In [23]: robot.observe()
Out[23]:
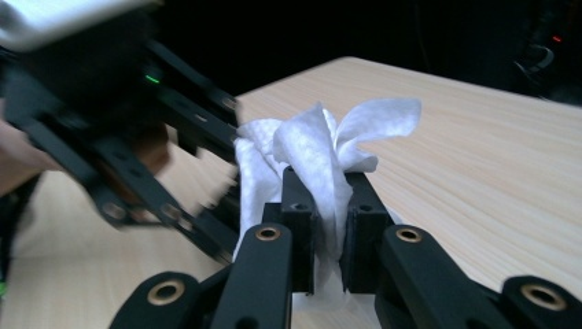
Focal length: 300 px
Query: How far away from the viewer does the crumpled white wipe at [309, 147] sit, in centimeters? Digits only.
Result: 9.2
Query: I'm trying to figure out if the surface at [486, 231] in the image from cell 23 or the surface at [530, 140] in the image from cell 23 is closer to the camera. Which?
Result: surface at [486, 231] in the image from cell 23
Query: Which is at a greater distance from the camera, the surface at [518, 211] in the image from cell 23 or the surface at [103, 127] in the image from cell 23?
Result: surface at [518, 211] in the image from cell 23
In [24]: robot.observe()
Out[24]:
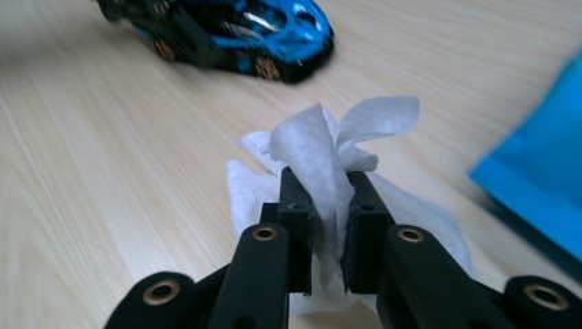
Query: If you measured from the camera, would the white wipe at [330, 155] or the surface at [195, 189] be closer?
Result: white wipe at [330, 155]
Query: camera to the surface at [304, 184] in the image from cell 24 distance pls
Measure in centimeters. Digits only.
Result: 8.9
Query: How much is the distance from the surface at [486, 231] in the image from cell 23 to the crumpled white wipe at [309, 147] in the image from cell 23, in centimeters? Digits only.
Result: 21.1
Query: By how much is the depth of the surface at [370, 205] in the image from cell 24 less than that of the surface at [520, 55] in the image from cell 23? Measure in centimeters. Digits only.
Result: 136.3
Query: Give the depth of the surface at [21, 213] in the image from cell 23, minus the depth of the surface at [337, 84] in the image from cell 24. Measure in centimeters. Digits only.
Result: 14.3
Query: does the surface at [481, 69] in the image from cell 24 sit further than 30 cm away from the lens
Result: no
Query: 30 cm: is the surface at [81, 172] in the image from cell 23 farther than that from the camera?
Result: no
